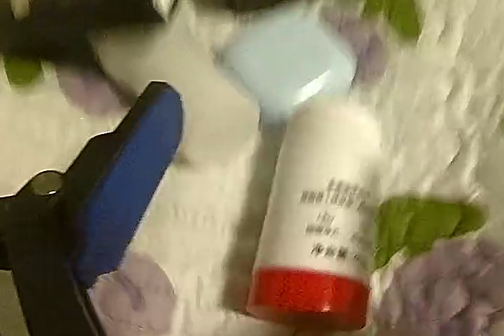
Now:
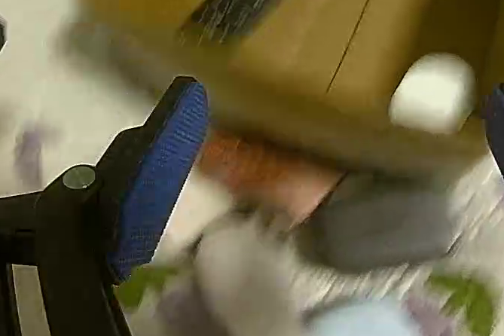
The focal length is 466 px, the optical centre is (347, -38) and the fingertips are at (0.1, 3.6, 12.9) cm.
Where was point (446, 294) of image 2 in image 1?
[360, 3]
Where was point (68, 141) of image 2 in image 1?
out of view
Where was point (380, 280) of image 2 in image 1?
[289, 7]
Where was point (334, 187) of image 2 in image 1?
out of view
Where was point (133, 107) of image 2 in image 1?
out of view
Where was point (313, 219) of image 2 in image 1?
out of view
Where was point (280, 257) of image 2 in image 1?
[179, 5]
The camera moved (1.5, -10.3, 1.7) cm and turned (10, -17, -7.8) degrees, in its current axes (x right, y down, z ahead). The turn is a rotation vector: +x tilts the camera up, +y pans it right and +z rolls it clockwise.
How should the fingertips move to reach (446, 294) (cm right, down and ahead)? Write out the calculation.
Match in image 1: (360, 3)
Lens distortion: too large to triangulate
Depth ≈ 18.4 cm
Right of the camera ≈ 4.9 cm
Down from the camera ≈ 16.5 cm
Offset = (right, down, depth) - fingertips = (4.9, 16.5, 18.4) - (0.1, 3.6, 12.9) = (4.8, 12.9, 5.5) cm
Would closing now pinch that exact spot? no
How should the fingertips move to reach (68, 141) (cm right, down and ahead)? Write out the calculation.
Match in image 1: out of view, so can't triangulate
Depth ≈ 23.6 cm
Right of the camera ≈ -17.3 cm
Down from the camera ≈ 11.1 cm
Offset = (right, down, depth) - fingertips = (-17.3, 11.1, 23.6) - (0.1, 3.6, 12.9) = (-17.4, 7.5, 10.7) cm
Would closing now pinch that exact spot? no
